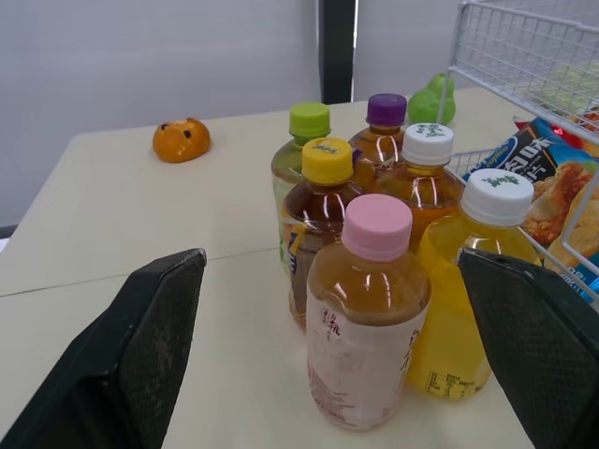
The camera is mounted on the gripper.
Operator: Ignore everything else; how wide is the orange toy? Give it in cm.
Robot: 8.3
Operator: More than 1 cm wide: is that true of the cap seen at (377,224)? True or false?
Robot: true
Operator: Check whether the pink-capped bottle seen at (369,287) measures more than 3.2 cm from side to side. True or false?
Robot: true
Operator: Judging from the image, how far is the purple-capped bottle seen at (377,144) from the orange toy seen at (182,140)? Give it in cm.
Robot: 34.2
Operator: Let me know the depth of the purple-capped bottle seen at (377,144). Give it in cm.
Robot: 28.9
